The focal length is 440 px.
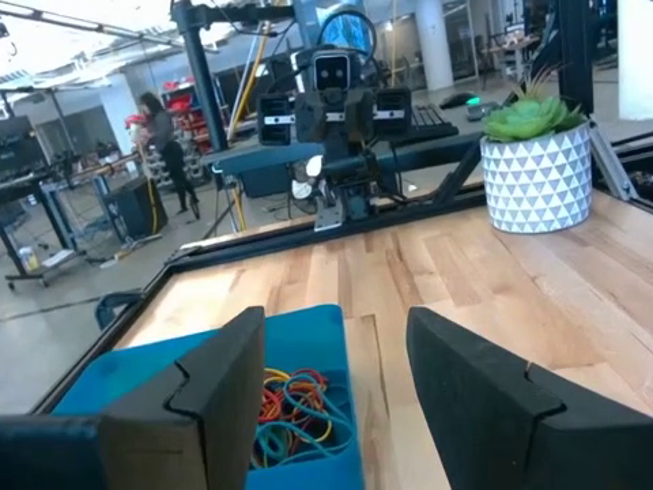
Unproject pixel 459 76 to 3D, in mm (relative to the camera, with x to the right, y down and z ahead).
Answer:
(1119, -1429, 3825)

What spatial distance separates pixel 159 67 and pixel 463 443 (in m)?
4.890

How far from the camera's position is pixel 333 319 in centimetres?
41.7

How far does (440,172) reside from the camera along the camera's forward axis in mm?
919

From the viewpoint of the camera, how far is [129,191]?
3.712 meters

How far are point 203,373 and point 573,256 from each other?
1.839 feet

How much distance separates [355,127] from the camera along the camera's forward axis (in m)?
0.533

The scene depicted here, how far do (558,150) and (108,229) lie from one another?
162.03 inches

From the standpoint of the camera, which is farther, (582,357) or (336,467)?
(582,357)

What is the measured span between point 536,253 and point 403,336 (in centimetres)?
21.8

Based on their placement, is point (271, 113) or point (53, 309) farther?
point (53, 309)

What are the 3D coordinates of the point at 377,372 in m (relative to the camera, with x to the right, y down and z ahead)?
(0.048, 0.123, 0.429)

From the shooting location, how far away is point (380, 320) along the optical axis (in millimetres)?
510

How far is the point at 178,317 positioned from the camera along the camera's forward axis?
0.661 metres

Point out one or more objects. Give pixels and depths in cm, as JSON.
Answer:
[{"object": "bin", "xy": [117, 366], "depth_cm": 43.7}]

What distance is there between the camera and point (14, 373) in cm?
227.9

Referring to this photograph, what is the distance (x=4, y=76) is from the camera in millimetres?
3959

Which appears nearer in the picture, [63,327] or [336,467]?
[336,467]
